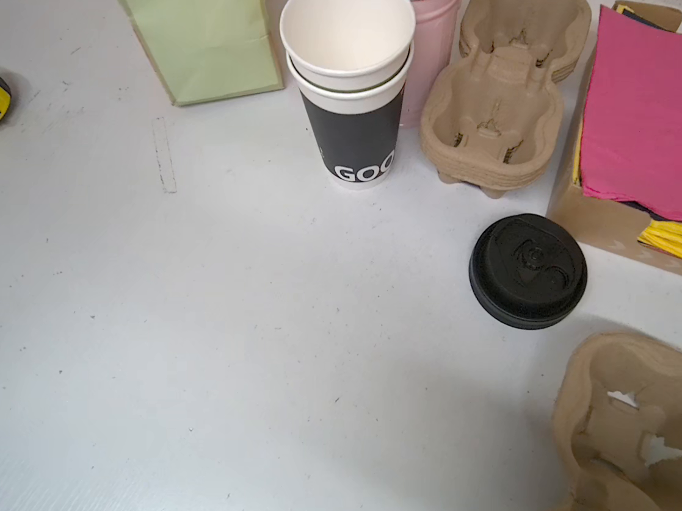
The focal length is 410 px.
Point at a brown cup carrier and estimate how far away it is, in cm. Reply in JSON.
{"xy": [493, 109], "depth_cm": 35.5}
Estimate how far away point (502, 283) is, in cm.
30.4
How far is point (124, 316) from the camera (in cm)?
33.1
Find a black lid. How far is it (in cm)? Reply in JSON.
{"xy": [526, 269], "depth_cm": 30.9}
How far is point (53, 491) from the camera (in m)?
0.284
